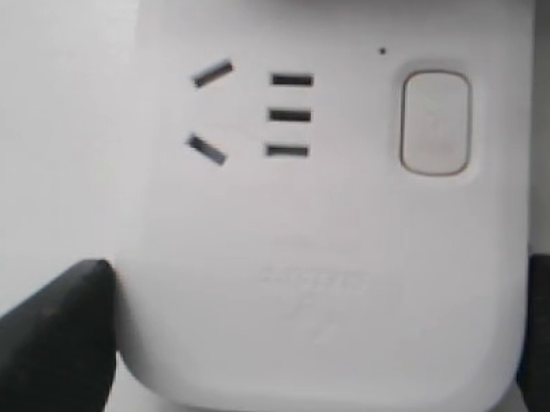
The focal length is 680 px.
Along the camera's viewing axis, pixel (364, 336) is 11.0 centimetres out.
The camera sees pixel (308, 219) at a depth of 11.3 centimetres.
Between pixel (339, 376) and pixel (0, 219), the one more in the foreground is pixel (339, 376).
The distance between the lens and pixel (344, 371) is 11.0 centimetres.
